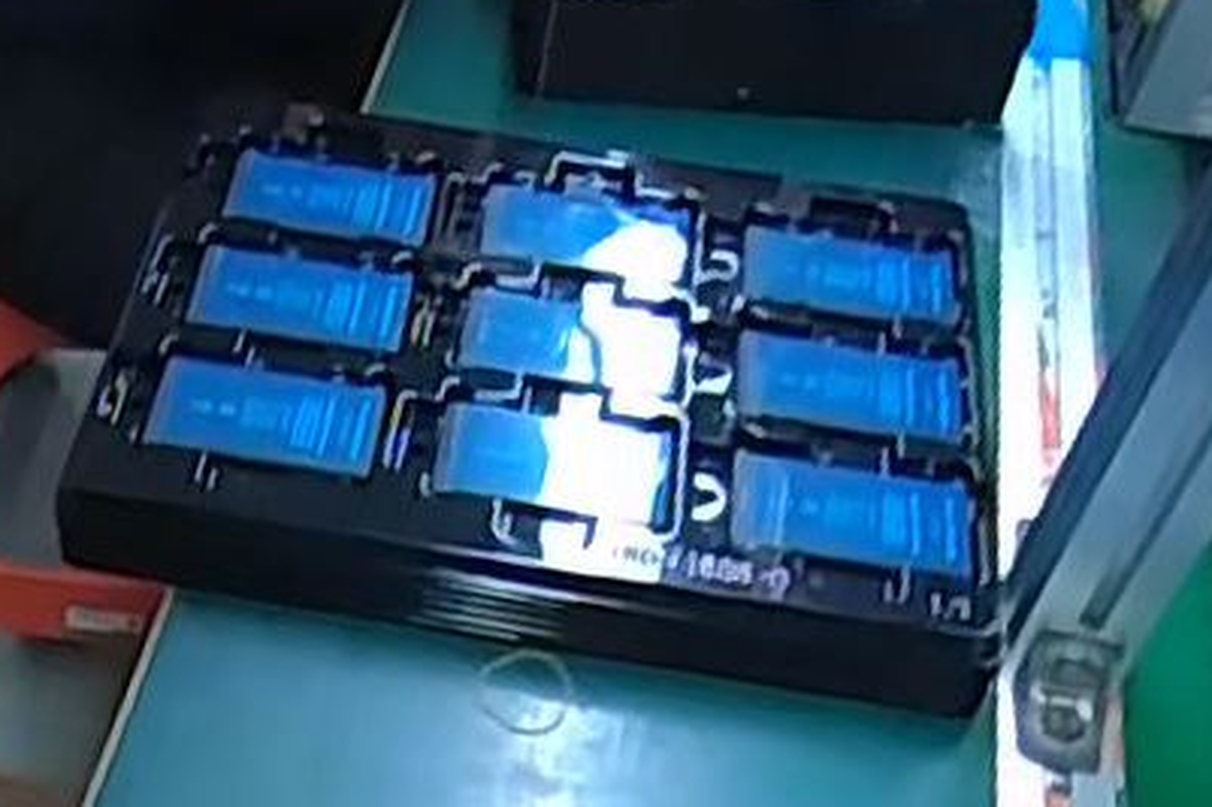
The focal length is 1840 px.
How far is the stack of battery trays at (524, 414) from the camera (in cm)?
73.0
